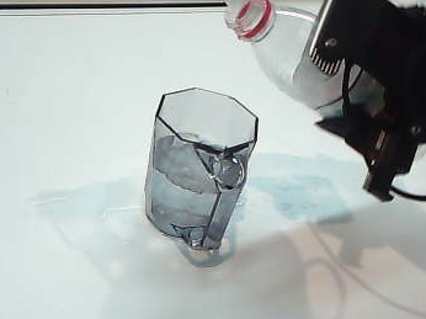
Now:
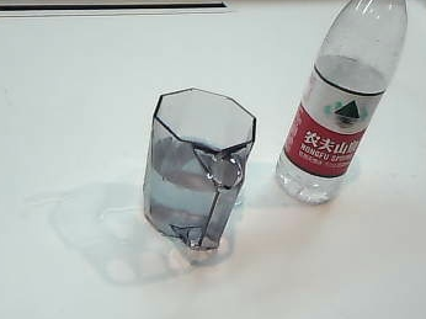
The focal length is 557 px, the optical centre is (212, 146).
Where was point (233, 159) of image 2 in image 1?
[235, 159]
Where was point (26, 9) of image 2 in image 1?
[28, 8]
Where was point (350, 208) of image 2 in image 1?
[351, 209]
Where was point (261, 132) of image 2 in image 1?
[263, 132]
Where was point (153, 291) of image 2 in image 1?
[154, 291]
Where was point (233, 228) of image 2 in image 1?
[234, 228]
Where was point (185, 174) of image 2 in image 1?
[187, 173]
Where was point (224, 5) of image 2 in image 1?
[226, 4]
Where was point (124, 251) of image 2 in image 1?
[126, 251]
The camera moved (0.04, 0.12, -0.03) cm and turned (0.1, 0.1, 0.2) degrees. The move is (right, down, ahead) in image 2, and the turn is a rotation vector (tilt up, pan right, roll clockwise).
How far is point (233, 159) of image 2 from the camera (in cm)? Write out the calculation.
Same point in image 1: (235, 159)
Lens distortion: small
Corrected for the turn = (235, 159) rotated by (-0.1, -0.1, -0.2) degrees = (234, 160)
Disparity in x = 234 − 233 = 1 px, too small to triangulate
Depth ≈ 40.0 cm
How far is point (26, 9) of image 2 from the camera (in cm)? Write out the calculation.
Same point in image 1: (28, 8)
Lens distortion: small
Corrected for the turn = (28, 8) rotated by (-0.1, -0.1, -0.2) degrees = (27, 10)
Disparity in x = 27 − 26 = 1 px, too small to triangulate
Depth ≈ 72.9 cm
